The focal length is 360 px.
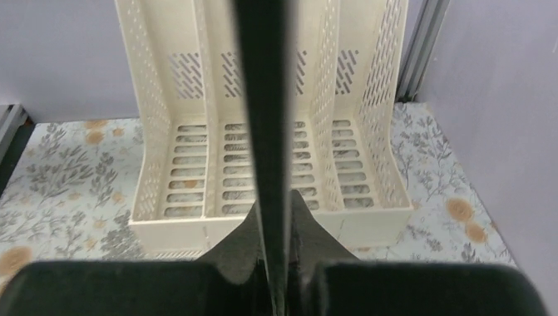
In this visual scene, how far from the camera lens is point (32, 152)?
22.73 inches

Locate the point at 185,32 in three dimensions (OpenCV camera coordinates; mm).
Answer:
(-130, -175, 500)

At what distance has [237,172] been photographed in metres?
0.556

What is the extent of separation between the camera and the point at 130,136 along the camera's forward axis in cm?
60.6

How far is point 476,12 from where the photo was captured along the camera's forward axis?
502mm

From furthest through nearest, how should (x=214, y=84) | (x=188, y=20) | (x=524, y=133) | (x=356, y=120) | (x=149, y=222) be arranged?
(x=356, y=120)
(x=214, y=84)
(x=188, y=20)
(x=524, y=133)
(x=149, y=222)

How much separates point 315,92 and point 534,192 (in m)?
0.321

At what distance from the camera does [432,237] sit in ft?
1.614

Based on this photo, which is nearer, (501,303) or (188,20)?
(501,303)

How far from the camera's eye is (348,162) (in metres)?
0.572

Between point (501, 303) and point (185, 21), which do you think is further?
point (185, 21)

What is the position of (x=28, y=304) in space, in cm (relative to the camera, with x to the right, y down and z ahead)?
(-2.2, 1.3, 3.1)

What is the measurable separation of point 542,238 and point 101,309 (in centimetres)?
51.9

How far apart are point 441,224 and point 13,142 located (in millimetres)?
689

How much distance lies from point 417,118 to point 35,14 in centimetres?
64.5

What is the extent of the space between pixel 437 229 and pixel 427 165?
0.387ft

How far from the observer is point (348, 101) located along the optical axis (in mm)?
609

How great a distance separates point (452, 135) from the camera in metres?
0.596

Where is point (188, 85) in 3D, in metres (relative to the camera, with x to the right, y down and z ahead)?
(-0.144, -0.116, 0.571)

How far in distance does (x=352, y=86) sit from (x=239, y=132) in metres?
0.202

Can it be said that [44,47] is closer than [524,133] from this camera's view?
No

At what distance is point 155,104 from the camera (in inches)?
19.98

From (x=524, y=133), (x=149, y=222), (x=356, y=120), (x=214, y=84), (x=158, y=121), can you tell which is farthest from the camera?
(x=356, y=120)
